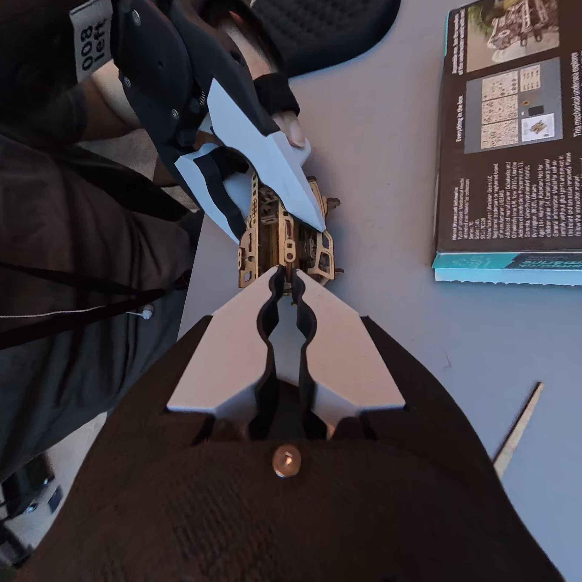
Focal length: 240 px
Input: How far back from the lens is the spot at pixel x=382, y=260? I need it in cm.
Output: 20.5 cm
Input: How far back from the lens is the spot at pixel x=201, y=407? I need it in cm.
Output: 6.4 cm
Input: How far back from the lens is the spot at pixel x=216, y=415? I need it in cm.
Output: 6.3 cm
